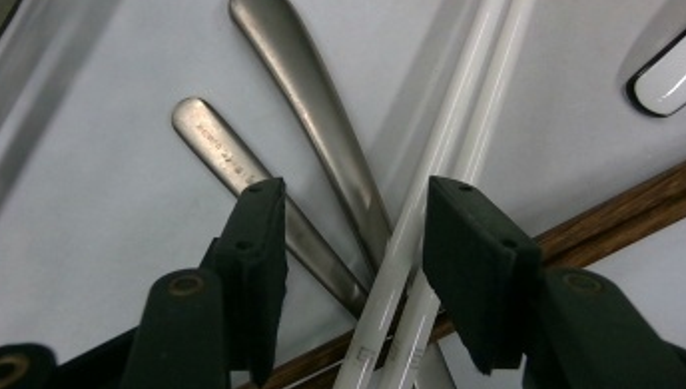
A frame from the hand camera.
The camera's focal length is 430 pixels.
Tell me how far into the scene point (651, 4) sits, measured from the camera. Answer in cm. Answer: 13.8
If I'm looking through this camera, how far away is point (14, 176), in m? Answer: 0.123
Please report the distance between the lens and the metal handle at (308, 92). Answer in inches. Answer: 4.9
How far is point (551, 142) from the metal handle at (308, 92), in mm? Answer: 77
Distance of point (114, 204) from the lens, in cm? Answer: 12.7
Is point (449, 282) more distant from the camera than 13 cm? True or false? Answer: false
